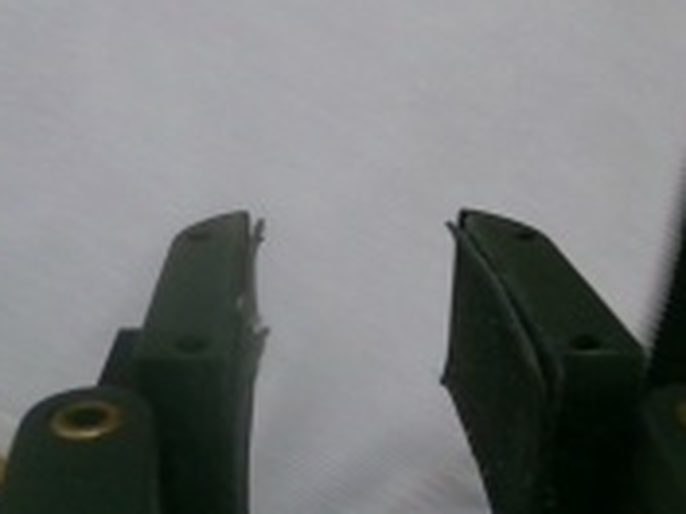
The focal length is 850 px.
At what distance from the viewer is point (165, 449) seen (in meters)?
0.075

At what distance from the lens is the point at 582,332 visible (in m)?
0.079

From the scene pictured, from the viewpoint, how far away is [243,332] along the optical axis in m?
0.083

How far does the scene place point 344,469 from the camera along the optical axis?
0.598ft

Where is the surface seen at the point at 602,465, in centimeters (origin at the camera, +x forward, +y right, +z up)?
(7.9, 2.3, -1.9)

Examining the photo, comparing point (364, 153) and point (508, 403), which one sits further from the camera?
point (364, 153)

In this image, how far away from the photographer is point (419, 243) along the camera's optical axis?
0.737ft

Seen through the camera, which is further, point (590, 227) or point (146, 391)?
point (590, 227)

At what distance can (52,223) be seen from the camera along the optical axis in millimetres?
191

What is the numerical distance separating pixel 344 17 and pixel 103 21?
76mm

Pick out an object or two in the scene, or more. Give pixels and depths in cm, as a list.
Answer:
- cloth (33, 13): 22.1 cm

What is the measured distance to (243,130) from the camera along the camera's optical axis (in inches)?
8.87

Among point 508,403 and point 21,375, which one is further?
point 21,375

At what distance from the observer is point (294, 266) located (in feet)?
0.681

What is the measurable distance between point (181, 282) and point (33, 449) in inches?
1.03

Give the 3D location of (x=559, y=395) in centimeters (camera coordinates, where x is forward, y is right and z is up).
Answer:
(7.6, 1.9, -1.2)

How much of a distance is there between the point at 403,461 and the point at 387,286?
4.6 centimetres
